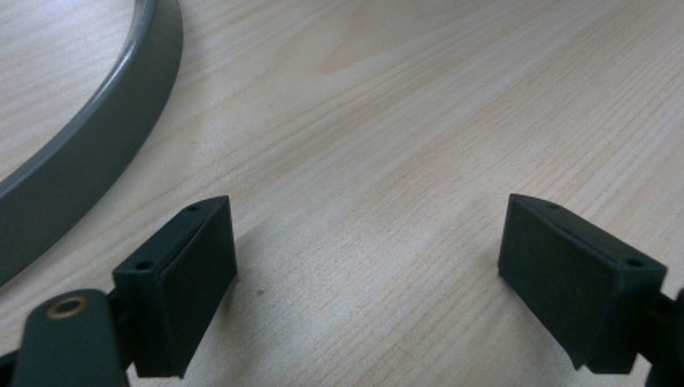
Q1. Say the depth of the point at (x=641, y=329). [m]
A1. 0.061

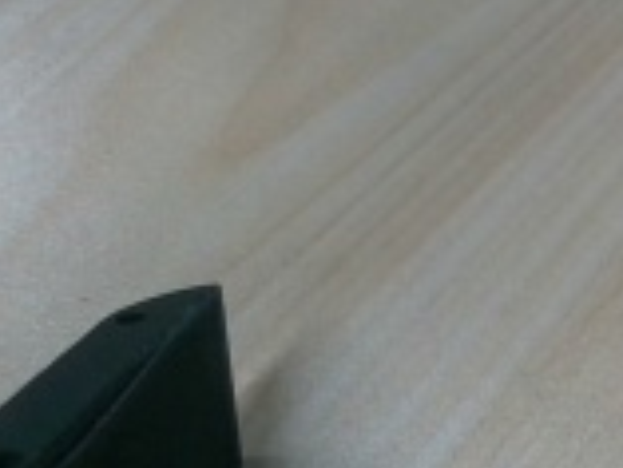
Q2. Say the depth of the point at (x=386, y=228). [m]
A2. 0.119

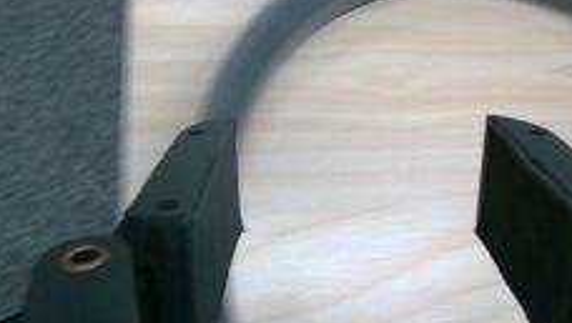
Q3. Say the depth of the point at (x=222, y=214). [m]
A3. 0.090

